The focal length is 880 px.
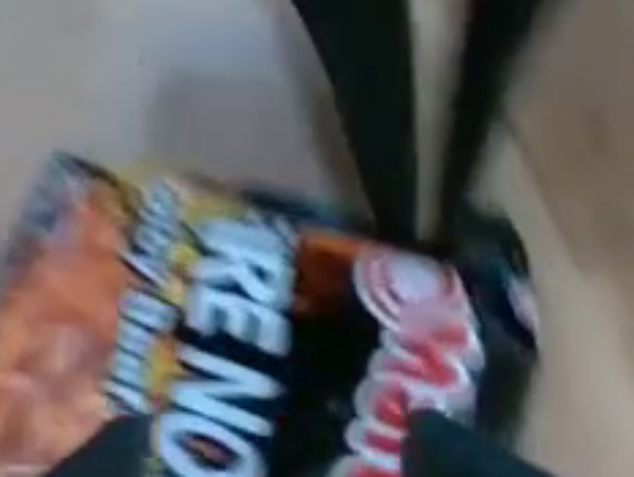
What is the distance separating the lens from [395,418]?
16.0 cm

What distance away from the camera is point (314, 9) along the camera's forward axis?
182 millimetres

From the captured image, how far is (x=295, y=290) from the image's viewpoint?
17.3cm

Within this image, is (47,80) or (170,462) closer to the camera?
(170,462)

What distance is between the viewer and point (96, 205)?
0.18 m

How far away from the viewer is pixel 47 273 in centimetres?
17.5

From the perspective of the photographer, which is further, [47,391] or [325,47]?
[325,47]

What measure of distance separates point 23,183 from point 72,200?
5.5cm

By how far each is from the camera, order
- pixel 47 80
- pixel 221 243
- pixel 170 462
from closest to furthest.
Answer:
pixel 170 462, pixel 221 243, pixel 47 80

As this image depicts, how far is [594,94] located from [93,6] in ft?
0.47

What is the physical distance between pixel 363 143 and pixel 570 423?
7.2 centimetres

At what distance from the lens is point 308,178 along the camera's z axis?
0.744ft

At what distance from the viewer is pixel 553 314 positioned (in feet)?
0.66

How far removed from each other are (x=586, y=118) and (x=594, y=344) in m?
0.06

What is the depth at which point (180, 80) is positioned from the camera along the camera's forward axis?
0.814 feet

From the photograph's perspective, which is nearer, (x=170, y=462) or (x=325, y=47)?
(x=170, y=462)

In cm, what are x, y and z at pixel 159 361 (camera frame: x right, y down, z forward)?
(-3.0, 2.3, 16.3)

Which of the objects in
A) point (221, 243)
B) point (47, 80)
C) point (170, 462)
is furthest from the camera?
point (47, 80)

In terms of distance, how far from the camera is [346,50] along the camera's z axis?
18.4cm

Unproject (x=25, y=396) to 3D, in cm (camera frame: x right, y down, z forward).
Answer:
(-5.4, 2.9, 15.8)

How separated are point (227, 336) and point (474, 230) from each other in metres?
0.06

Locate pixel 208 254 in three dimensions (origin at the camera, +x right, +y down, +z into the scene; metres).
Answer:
(-0.022, 0.003, 0.177)

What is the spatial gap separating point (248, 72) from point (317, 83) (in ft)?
0.07
